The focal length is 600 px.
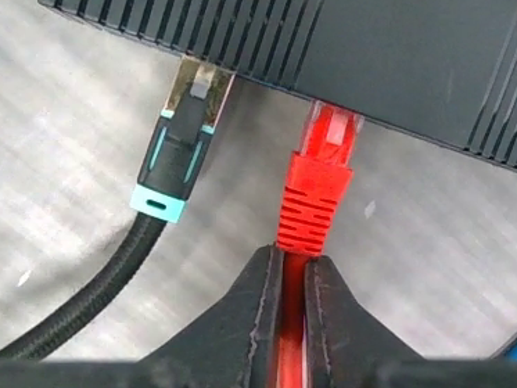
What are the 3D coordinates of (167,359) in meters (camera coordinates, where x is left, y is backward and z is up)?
(0.012, -0.082, -0.022)

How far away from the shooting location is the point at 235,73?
0.383 feet

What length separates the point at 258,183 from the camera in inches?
6.01

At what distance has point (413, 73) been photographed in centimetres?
11.7

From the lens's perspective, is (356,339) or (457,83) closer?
(356,339)

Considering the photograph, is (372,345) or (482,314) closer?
(372,345)

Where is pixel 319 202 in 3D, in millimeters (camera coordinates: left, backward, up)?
(-13, -130, -2)

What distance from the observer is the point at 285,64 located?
118mm

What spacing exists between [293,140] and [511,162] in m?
0.054

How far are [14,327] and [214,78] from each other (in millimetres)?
85

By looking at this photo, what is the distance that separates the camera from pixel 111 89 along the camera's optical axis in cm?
14.6

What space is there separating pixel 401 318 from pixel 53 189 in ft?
0.318

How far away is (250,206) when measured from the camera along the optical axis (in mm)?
154

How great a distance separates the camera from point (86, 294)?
0.138 metres

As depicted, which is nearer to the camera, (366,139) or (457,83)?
(457,83)

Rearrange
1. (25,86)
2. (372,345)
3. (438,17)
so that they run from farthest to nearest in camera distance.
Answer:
(25,86)
(438,17)
(372,345)

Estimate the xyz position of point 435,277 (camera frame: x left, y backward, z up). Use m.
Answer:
(-0.049, -0.161, -0.023)

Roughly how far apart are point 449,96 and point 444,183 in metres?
0.043

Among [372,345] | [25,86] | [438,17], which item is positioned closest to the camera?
[372,345]

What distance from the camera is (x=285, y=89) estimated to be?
11.8 cm

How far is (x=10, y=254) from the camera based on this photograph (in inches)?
6.05

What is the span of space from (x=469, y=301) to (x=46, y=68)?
125 millimetres
